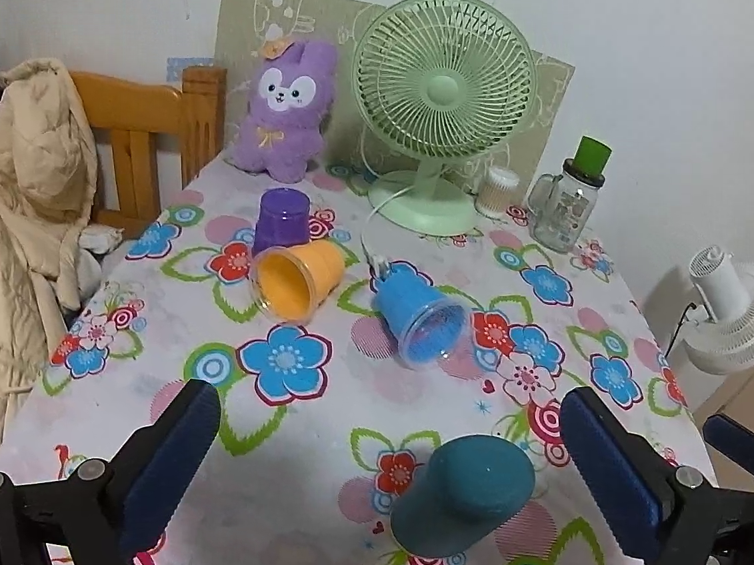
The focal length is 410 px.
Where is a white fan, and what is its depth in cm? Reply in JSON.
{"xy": [736, 314], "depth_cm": 63.6}
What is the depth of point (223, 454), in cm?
27.2
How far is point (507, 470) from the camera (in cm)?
19.8
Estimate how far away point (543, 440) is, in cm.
34.4
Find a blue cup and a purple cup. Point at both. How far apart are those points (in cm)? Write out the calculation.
Blue cup: pixel (419, 314), depth: about 35.2 cm
Purple cup: pixel (283, 221), depth: about 41.3 cm
Gap in the image plane: about 16.1 cm
Depth gap = 41.3 - 35.2 = 6.1 cm
Total distance = sqrt(gap in the image plane^2 + depth gap^2) = sqrt(16.1^2 + 6.1^2) = 17.2 cm
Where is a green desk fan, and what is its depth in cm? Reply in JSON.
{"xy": [436, 114], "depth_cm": 45.0}
